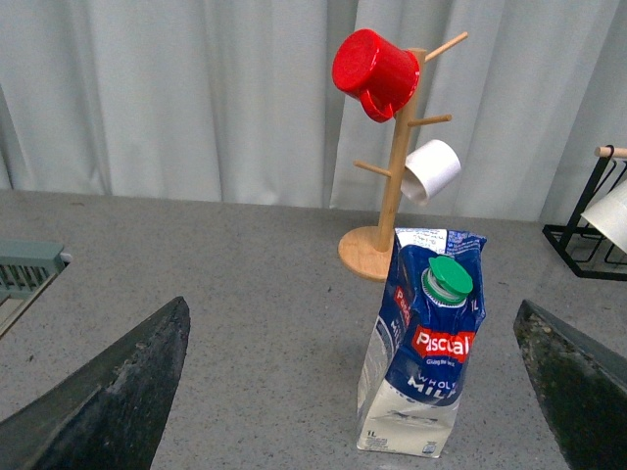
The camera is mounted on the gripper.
**Work out where to send the fingers, relative to themselves, to reach the milk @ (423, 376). Answer in a sentence.**
The end effector reaches the milk with its fingertips after moving 0.062 m right, 0.136 m down and 0.097 m forward.

**How close are the fingertips to the red cup, distance-wise? Answer in a sentence.**
The Euclidean distance from the gripper fingertips to the red cup is 0.344 m.

